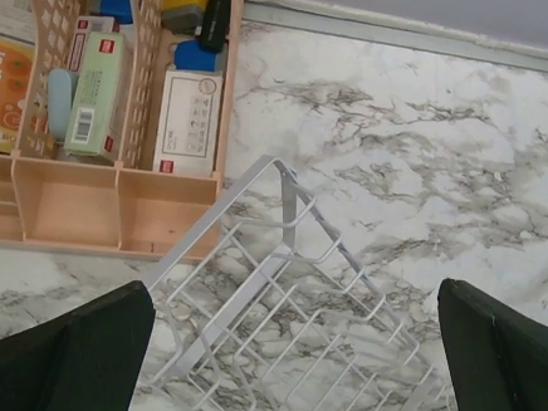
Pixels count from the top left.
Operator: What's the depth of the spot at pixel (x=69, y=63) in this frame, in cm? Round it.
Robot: 47
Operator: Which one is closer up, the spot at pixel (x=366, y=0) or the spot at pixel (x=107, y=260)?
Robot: spot at pixel (x=107, y=260)
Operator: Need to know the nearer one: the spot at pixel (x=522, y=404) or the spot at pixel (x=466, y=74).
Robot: spot at pixel (x=522, y=404)
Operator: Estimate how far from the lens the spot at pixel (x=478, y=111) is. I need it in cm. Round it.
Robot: 56
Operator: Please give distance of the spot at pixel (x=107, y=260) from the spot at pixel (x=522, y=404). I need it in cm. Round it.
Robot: 45
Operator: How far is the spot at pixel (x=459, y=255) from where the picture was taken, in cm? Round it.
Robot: 52
